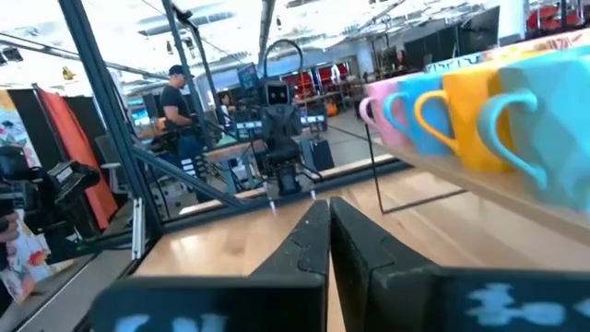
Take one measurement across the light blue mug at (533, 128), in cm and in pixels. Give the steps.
Actual span ≈ 9.6 cm
Endpoints: (533, 57), (533, 195)
Span in the image = 195 - 57 = 138 px
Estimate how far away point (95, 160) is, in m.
3.696
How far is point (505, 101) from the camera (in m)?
0.183
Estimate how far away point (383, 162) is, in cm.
83.6
